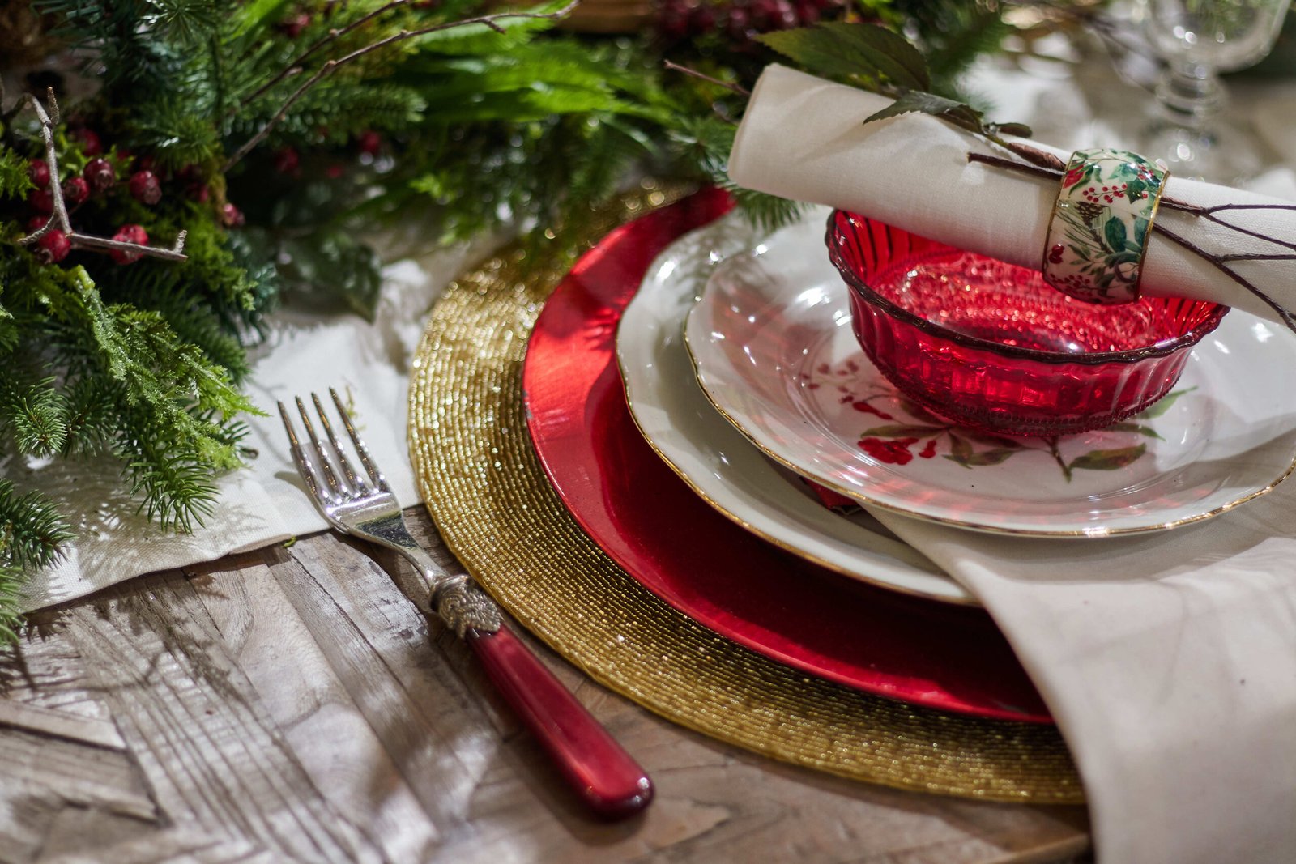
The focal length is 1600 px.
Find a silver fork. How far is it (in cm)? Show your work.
Pixel: (470, 621)
Edge pixels: (279, 403), (637, 811)
Size in pixels = sqrt((637 - 279)^2 + (811 - 403)^2) = 543 px
Actual size: about 16.5 cm
Depth = focal length * actual size / size in pixels = 1600 * 16.5 / 543 = 48.6 cm
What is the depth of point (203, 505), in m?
0.543
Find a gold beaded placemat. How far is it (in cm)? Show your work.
Pixel: (633, 618)
Edge pixels: (415, 380), (1079, 799)
Size in pixels = sqrt((1079 - 415)^2 + (799 - 380)^2) = 785 px
Actual size: about 25.3 cm
Depth = focal length * actual size / size in pixels = 1600 * 25.3 / 785 = 51.6 cm
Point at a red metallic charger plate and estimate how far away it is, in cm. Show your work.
Pixel: (717, 544)
Edge pixels: (538, 326), (1047, 719)
Size in pixels = sqrt((1047 - 538)^2 + (719 - 326)^2) = 643 px
Actual size: about 21.1 cm
Depth = focal length * actual size / size in pixels = 1600 * 21.1 / 643 = 52.5 cm
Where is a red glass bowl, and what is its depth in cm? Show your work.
Pixel: (1006, 334)
Edge pixels: (835, 265), (1173, 381)
Size in pixels = sqrt((1173 - 835)^2 + (381 - 265)^2) = 357 px
Actual size: about 12.4 cm
Depth = focal length * actual size / size in pixels = 1600 * 12.4 / 357 = 55.6 cm
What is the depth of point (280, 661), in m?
0.499
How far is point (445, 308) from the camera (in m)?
0.675
